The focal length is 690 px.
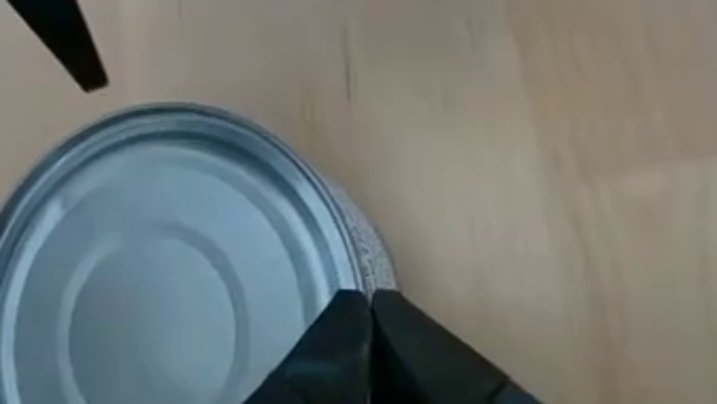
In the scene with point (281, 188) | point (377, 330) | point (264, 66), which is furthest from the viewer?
point (264, 66)

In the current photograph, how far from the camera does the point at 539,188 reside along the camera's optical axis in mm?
134

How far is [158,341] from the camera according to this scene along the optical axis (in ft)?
0.415

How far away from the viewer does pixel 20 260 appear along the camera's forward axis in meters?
0.128

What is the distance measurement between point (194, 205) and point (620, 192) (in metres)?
0.078

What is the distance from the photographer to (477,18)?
5.66 inches

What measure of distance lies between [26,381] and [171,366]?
0.092 ft

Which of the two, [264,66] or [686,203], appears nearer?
[686,203]

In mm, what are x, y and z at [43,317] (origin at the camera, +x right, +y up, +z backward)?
(-61, -22, -128)

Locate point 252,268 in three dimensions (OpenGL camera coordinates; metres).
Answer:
(-0.019, -0.012, -0.123)

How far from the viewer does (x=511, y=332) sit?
130 millimetres

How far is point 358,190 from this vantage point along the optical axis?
5.68 inches

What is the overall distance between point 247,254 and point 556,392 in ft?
0.199

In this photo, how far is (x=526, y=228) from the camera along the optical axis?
133 millimetres

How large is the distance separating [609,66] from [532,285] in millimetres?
44

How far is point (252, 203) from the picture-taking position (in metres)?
0.123

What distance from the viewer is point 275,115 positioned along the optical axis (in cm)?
15.3

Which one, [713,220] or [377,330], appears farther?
[713,220]

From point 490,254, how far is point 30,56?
0.130m

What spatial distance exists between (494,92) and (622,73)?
0.023m

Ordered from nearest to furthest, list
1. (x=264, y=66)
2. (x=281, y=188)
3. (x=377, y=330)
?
(x=377, y=330) → (x=281, y=188) → (x=264, y=66)

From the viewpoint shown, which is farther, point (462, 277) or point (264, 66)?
point (264, 66)

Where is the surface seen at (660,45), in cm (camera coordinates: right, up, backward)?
(5.6, 2.9, -13.3)
